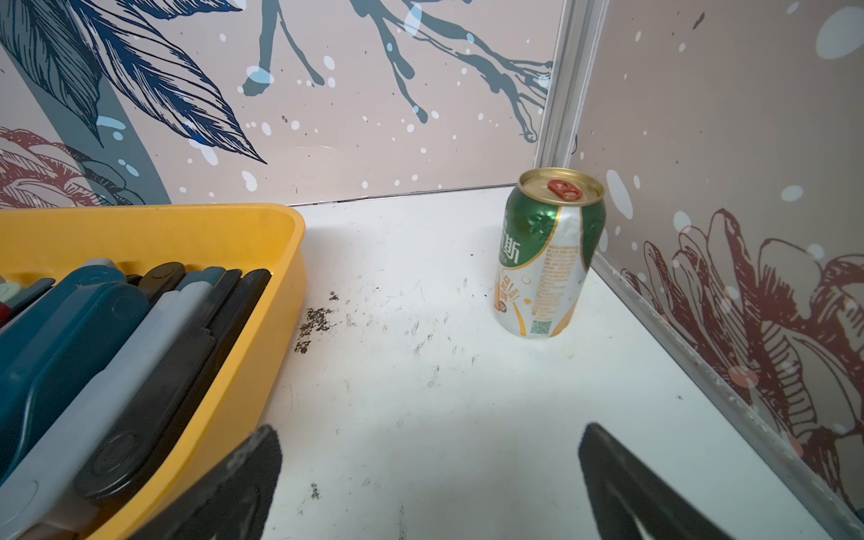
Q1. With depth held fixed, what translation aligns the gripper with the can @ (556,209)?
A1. Right: 2.9 inches, then up: 1.4 inches.

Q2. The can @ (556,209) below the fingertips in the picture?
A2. No.

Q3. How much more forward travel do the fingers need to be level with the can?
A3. 4.6 inches.

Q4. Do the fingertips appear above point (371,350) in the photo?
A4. No.

